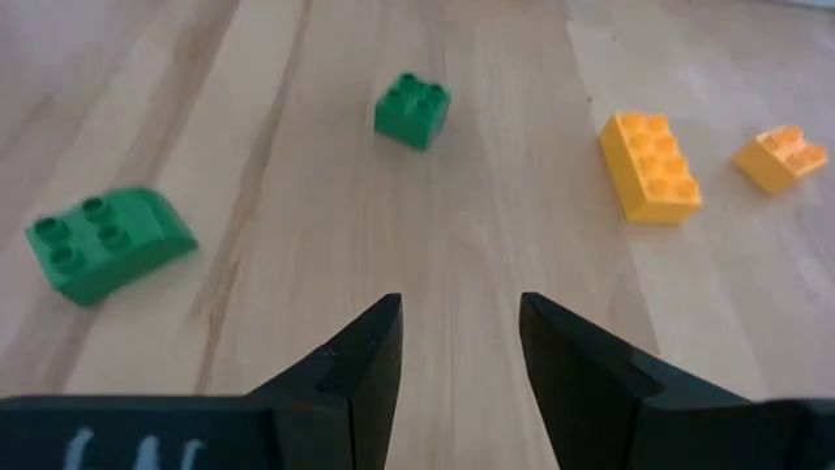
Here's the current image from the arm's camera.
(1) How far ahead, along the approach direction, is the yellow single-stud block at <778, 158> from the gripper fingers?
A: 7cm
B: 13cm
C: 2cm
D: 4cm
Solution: B: 13cm
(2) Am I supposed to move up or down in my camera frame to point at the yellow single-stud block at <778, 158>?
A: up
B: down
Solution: A: up
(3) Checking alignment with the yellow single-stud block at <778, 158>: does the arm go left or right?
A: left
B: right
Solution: B: right
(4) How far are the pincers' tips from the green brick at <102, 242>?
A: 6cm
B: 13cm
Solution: B: 13cm
